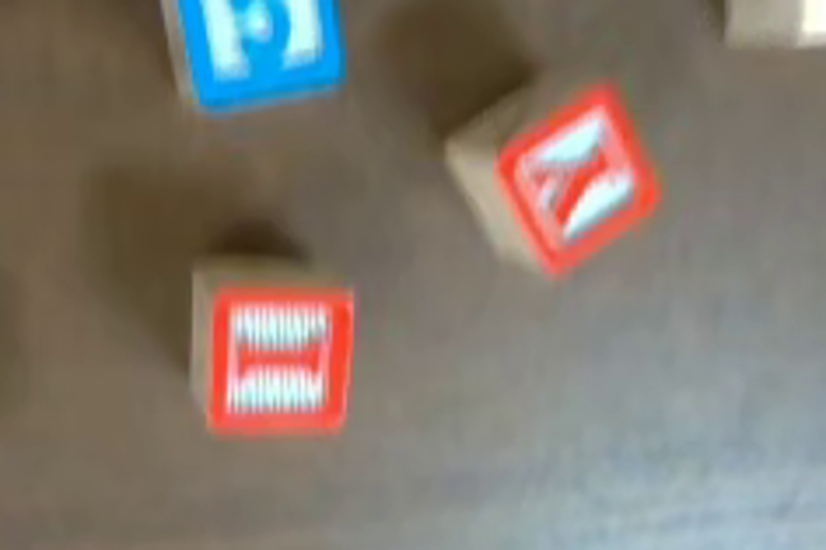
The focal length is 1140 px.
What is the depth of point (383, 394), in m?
0.28
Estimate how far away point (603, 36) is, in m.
0.27
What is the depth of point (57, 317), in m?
0.26
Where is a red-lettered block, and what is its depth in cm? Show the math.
Position in the image: (271, 313)
Opposite edges: (194, 348), (351, 348)
Apparent span = 351 - 194 = 157 px
Physical span ≈ 3.4 cm
Distance = focal length * physical span / apparent span = 1140 * 3.4 / 157 = 24.7 cm
